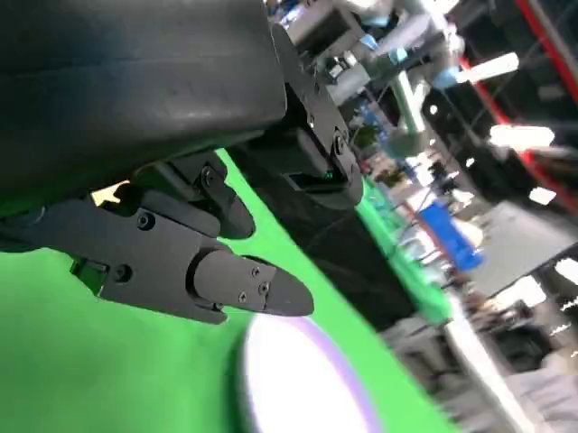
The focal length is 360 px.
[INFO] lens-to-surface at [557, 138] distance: 5.26 meters
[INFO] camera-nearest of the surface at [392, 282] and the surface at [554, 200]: the surface at [392, 282]
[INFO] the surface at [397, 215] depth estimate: 1.38 meters
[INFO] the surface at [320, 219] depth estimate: 1.01 meters
